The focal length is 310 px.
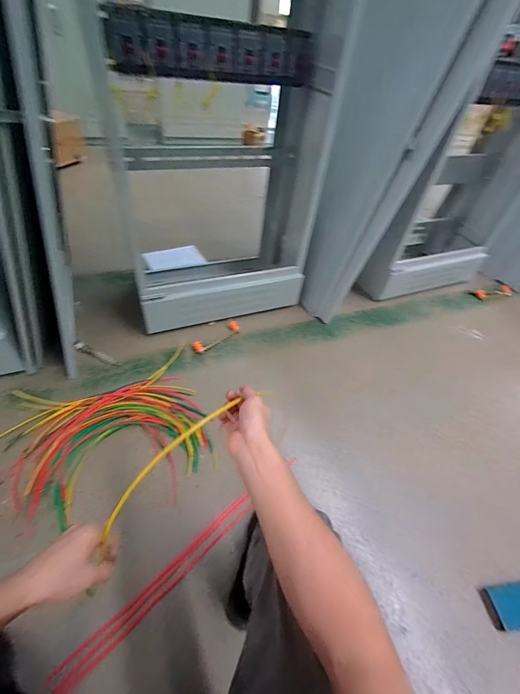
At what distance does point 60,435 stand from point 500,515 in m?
1.287

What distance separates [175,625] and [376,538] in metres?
0.538

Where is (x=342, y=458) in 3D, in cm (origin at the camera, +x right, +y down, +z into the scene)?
(26.4, 35.5, 100.2)

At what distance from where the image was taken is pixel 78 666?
2.067ft

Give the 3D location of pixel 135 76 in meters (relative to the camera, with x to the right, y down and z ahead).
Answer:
(-0.337, -0.734, 0.853)

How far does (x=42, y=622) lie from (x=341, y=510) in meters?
0.726

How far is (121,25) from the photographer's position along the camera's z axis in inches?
30.53

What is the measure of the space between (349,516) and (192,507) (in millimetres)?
444

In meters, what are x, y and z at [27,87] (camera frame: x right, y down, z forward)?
(-0.449, -0.499, 0.606)

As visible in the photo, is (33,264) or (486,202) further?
(486,202)

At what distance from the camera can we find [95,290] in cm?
147.7

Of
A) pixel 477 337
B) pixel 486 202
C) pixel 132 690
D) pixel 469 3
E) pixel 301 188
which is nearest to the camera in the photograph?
pixel 132 690

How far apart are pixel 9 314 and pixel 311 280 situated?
43.37 inches

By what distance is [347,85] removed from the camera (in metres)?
0.942

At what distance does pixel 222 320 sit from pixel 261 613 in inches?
43.99

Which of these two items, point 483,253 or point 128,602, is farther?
point 483,253

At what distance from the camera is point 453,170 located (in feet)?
5.696

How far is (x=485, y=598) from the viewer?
0.781 metres

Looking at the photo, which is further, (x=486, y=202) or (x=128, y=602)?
(x=486, y=202)

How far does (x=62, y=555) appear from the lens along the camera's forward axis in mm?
368

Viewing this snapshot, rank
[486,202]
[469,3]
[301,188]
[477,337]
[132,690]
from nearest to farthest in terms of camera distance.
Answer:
[132,690]
[469,3]
[301,188]
[477,337]
[486,202]

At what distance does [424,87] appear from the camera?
92.7 centimetres

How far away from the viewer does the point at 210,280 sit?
127.6 cm
